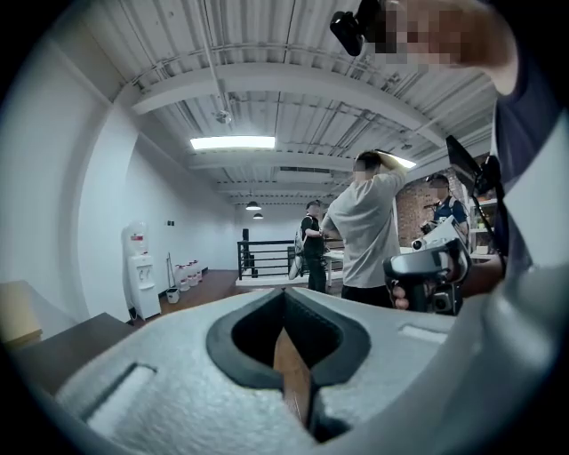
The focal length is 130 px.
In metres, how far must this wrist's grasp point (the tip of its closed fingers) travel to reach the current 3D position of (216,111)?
2.483

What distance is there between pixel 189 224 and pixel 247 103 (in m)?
2.809

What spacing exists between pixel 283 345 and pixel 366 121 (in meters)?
3.374

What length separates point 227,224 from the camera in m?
4.865

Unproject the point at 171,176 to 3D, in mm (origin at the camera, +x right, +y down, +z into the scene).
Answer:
(-2207, -933, 2103)

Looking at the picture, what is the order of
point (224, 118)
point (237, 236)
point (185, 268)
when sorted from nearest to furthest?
point (224, 118) < point (185, 268) < point (237, 236)

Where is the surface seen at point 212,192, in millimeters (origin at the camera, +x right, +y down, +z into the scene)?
(-2354, -1035, 4054)

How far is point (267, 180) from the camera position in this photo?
14.790ft

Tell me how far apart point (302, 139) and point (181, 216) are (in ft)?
9.906

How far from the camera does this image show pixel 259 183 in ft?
14.652

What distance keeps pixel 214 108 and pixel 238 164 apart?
1290 mm

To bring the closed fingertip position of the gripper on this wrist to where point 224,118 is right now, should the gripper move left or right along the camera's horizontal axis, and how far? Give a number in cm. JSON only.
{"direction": "left", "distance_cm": 67.5}

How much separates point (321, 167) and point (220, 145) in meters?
2.222

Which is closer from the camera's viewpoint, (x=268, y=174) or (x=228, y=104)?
(x=228, y=104)

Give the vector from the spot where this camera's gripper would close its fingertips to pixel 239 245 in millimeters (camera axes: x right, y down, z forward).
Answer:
(-970, 422, 2714)

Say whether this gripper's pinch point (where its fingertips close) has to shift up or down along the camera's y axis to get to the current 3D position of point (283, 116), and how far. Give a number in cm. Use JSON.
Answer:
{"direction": "up", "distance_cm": 175.5}

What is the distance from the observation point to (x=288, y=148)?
2718mm

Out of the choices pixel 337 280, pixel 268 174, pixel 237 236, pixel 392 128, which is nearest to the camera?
pixel 392 128

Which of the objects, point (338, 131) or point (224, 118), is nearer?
point (224, 118)

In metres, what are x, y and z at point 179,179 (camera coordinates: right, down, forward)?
(-2.228, -0.957, 2.366)

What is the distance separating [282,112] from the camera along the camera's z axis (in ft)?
5.611

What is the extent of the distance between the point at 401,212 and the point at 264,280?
418.7 cm

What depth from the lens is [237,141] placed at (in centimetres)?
157.0

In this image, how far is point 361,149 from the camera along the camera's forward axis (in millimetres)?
2579

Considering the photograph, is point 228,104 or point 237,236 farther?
point 237,236

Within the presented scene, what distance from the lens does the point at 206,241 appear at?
3696 millimetres

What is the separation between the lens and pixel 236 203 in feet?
15.932
